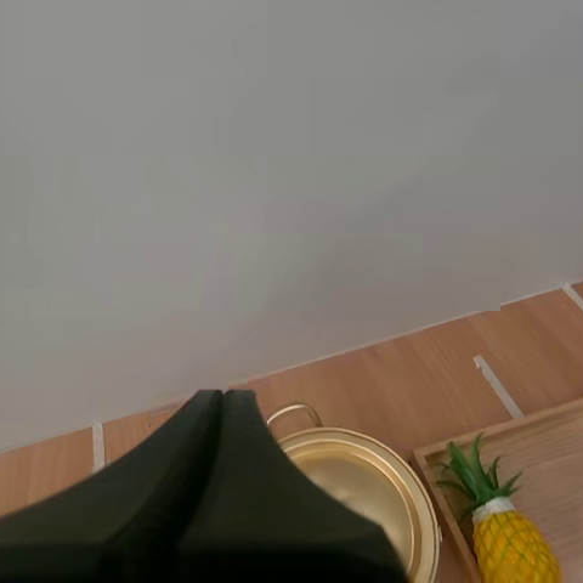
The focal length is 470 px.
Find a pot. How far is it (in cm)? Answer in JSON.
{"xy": [364, 486], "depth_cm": 40.7}
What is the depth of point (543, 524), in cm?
42.5
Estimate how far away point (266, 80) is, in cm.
30.7
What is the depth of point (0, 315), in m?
0.391
